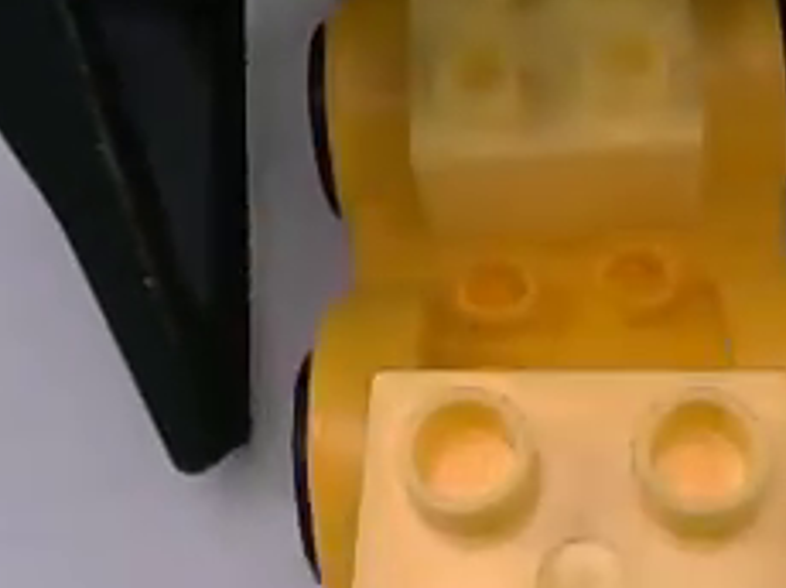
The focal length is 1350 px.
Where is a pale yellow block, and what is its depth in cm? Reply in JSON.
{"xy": [555, 104], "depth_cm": 12.6}
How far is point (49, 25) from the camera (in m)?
0.129
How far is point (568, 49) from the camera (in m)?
0.128
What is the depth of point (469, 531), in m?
0.090
